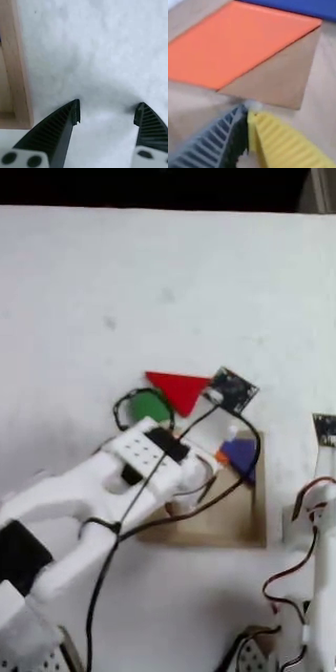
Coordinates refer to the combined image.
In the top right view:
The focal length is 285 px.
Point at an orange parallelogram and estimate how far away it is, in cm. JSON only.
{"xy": [226, 46], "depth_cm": 11.1}
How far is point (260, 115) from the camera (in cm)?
11.7
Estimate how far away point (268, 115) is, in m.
0.117
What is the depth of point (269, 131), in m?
0.109
